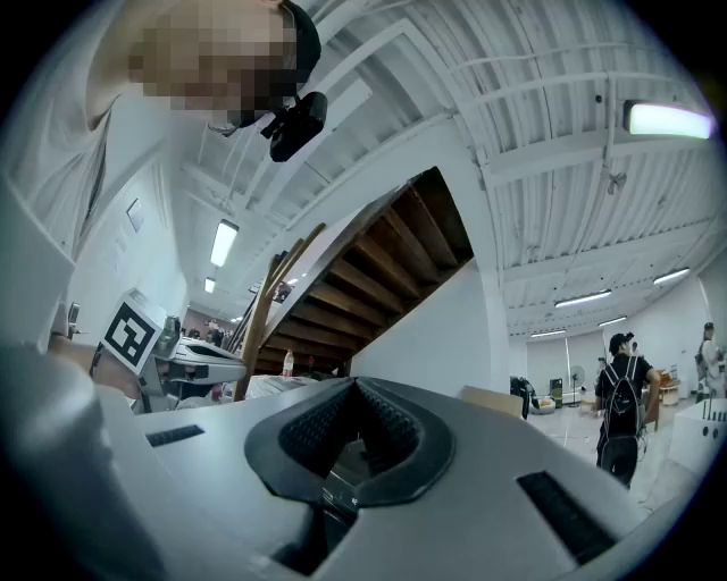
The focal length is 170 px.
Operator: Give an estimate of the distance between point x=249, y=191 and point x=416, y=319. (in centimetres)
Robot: about 200.7cm
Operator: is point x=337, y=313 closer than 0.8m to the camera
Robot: no
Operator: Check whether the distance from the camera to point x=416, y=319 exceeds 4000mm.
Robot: no
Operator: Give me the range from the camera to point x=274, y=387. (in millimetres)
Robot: about 959mm
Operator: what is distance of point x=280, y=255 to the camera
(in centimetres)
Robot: about 186.7cm
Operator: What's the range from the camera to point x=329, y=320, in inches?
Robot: about 66.6in
